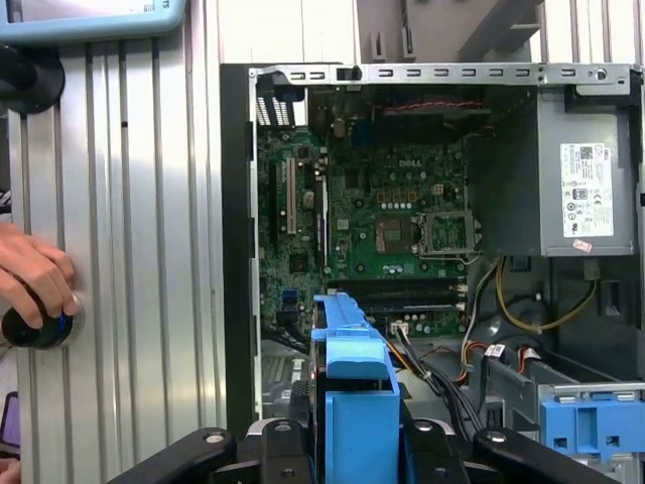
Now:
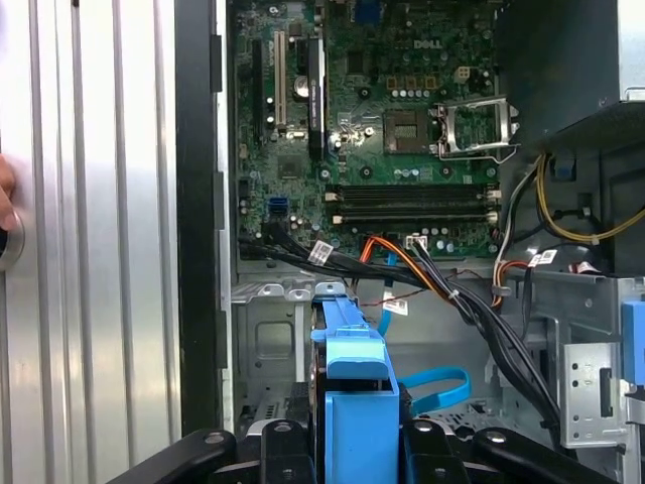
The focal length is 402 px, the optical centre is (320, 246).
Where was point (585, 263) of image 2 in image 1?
[529, 350]
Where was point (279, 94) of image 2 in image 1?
[290, 206]
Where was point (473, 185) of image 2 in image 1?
[446, 278]
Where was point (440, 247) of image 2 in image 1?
[419, 329]
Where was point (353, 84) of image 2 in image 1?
[349, 196]
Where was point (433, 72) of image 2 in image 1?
[415, 185]
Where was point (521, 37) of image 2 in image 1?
[483, 167]
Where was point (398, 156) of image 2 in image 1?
[386, 255]
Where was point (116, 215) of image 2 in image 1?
[157, 298]
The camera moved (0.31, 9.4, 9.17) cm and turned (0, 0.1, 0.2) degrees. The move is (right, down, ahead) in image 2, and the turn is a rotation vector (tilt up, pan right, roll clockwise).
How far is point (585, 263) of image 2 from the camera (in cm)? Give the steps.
Same point in image 1: (529, 350)
Lens distortion: small
Without the rotation = (529, 350) rotated by (0, -0.1, -0.2) degrees = (528, 349)
Disparity in y = 349 - 263 = 86 px
Pixels from centre = 349 - 246 = 103 px
Depth = (focal length * move down - pixels from centre * move ahead) / disparity = (402 * 9.4 - 103 * 9.17) / 86 = (3778.8 - 944.51) / 86 = 2834.29 / 86 = 33.0 cm
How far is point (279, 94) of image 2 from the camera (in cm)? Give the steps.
Same point in image 1: (290, 206)
Lens distortion: small
Without the rotation = (290, 206) rotated by (0, -0.1, -0.2) degrees = (289, 206)
Disparity in y = 206 - 94 = 112 px
Pixels from centre = 206 - 246 = -40 px
Depth = (focal length * move down - pixels from centre * move ahead) / disparity = (402 * 9.4 - (-40) * 9.17) / 112 = (3778.8 - (-366.8)) / 112 = 4145.6 / 112 = 37.0 cm
